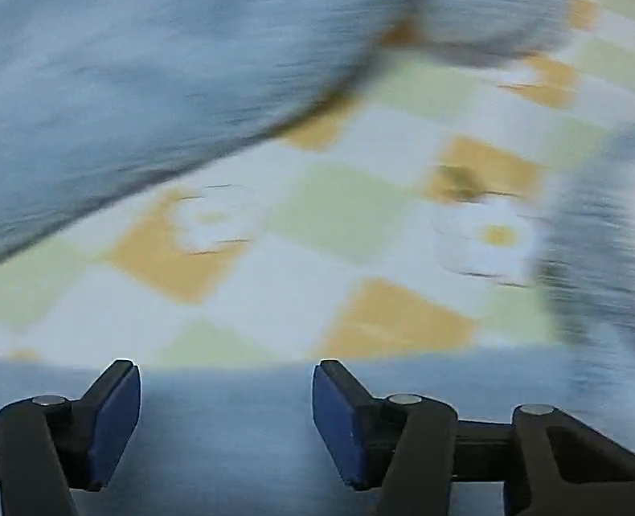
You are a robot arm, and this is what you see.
Q: Depth order question: does the point at column 88, row 211 come after the point at column 614, row 40 going away from the camera? True or false?
A: False
Q: Is the camera closer to the point at column 104, row 291 than to the point at column 224, row 45? True or false?
A: True
Q: Which of the point at column 28, row 236 and the point at column 214, row 25 is at the front, depth-wise?
A: point at column 28, row 236
Q: Quick sanity check: the point at column 273, row 59 more than 0.6 metres out from the camera? True or false?
A: False
Q: How far is the point at column 88, row 211 located from the point at column 104, row 291? I need it in m. Just the number.
A: 0.045
